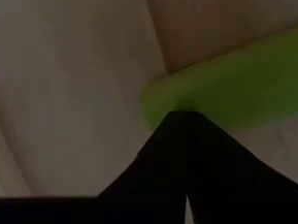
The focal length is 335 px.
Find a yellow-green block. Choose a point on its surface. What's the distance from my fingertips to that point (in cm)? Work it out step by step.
Where the fingertips would meet: at (186, 127), depth ≈ 11.0 cm
Yellow-green block: at (277, 76), depth ≈ 10.5 cm
Forward = object depth - fingertip depth = 10.5 - 11.0 = -0.5 cm
Right of the fingertips ≈ 2.8 cm
Down from the fingertips ≈ -1.7 cm
Distance = √(forward² + right² + down²) = √((-0.5)² + 2.8² + (-1.7)²) = 3.3 cm
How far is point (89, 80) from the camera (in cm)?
12.8
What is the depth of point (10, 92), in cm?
13.6
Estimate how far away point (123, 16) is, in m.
0.118
